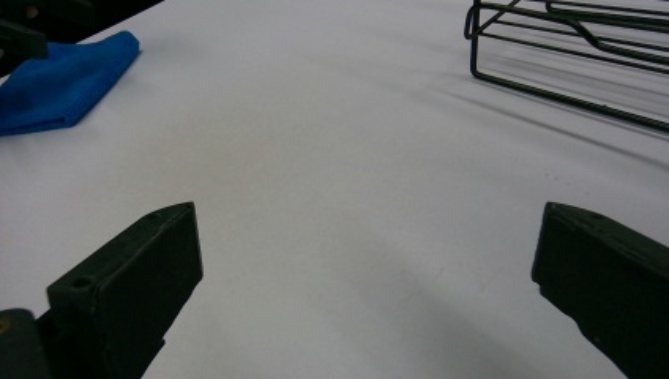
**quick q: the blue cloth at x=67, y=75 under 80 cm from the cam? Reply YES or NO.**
YES

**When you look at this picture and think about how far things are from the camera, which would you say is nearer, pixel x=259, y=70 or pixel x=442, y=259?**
pixel x=442, y=259

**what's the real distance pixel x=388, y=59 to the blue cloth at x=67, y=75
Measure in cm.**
35.8

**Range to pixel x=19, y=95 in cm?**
37.3

